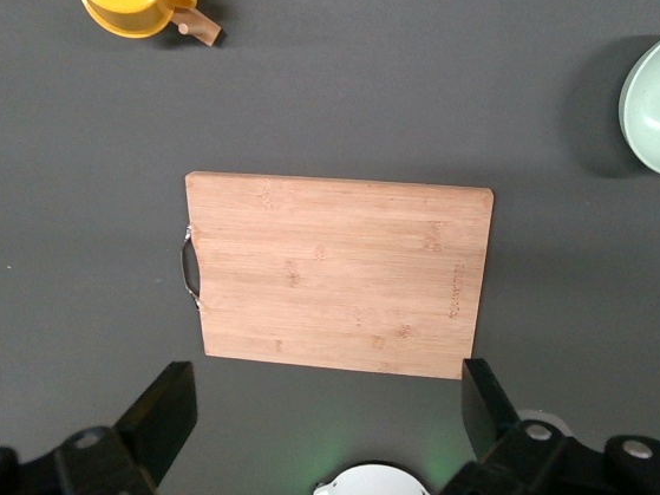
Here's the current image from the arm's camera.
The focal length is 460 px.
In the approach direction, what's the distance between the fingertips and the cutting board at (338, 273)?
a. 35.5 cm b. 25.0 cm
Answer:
a
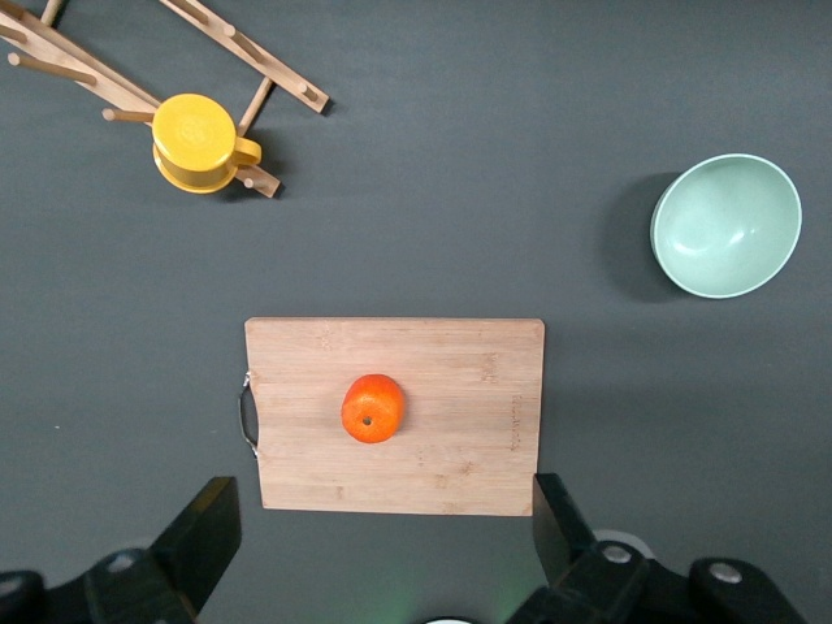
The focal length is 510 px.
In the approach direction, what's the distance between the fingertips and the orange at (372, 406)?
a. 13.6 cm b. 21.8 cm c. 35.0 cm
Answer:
c
